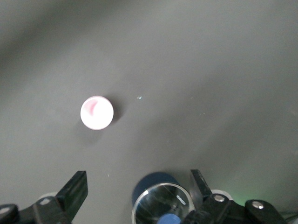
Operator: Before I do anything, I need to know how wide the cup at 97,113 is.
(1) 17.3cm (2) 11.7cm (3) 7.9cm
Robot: 3
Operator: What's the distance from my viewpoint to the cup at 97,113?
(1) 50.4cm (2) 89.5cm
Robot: 1
